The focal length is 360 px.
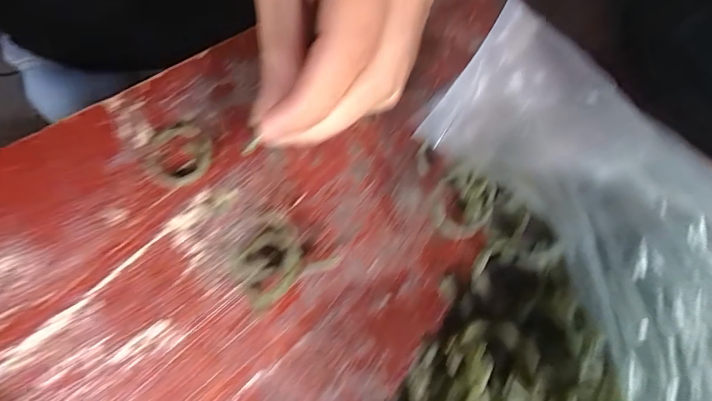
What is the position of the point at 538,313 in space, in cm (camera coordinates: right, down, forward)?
(5.5, 3.4, 10.9)

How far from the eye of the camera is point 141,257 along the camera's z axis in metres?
0.14

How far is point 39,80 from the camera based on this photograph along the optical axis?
0.995 feet

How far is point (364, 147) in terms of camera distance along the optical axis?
0.15 meters

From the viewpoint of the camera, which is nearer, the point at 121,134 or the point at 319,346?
the point at 319,346

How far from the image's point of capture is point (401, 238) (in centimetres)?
13.7

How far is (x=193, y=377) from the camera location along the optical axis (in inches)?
4.87

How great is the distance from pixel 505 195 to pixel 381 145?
51 mm

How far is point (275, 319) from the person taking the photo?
0.13 m

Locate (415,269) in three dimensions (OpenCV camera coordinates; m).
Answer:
(0.022, 0.025, 0.133)

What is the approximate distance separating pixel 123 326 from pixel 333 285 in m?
0.08

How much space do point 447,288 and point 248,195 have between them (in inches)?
3.24

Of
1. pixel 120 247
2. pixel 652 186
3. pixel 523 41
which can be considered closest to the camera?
pixel 652 186

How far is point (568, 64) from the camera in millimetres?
99

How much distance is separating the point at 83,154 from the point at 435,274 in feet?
0.48

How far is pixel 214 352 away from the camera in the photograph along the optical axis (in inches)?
4.96

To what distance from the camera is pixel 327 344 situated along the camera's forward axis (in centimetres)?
12.7

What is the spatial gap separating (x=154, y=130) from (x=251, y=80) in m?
0.04

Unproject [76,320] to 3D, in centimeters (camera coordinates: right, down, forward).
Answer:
(-10.0, 4.3, 13.0)

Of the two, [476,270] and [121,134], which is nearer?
[476,270]

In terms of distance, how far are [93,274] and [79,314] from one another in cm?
1.4

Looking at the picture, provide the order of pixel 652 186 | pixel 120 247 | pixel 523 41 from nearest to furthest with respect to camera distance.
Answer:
pixel 652 186, pixel 523 41, pixel 120 247
